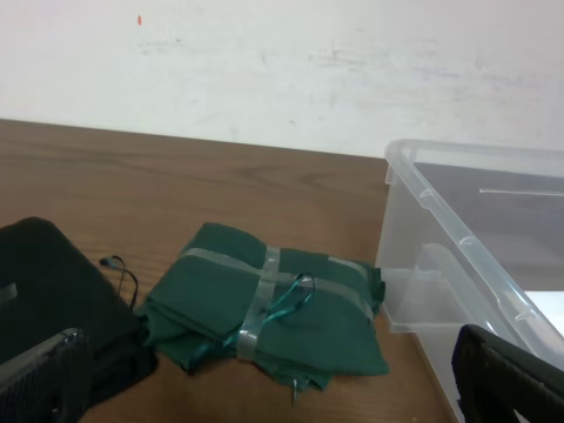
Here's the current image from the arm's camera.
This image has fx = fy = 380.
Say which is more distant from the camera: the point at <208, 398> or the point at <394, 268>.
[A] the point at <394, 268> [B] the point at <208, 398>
A
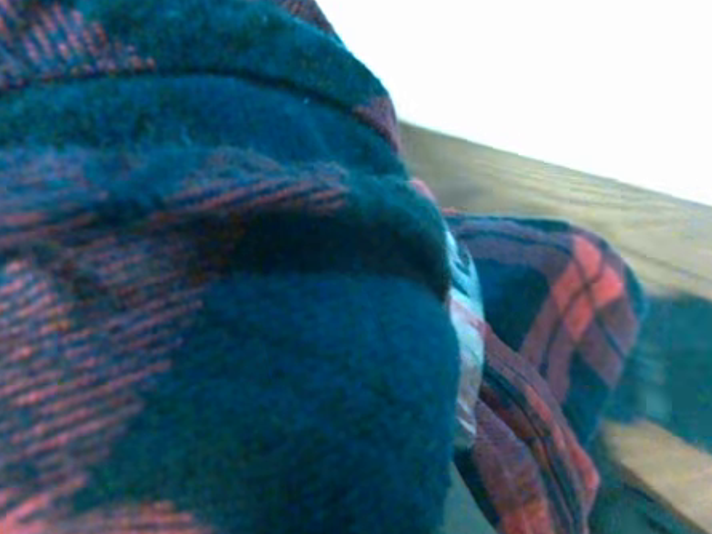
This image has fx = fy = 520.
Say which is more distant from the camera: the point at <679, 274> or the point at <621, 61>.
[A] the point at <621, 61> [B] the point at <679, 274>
B
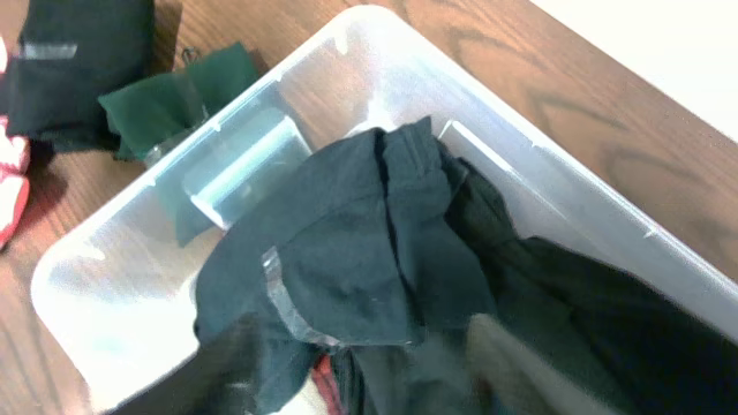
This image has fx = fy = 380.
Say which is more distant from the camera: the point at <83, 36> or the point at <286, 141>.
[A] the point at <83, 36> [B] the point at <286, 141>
A
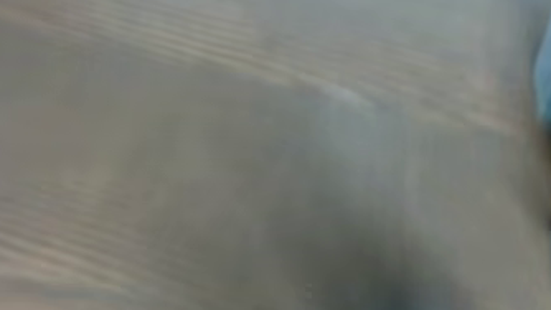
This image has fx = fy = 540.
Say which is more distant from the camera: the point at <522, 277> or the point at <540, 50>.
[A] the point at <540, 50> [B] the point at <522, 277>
A
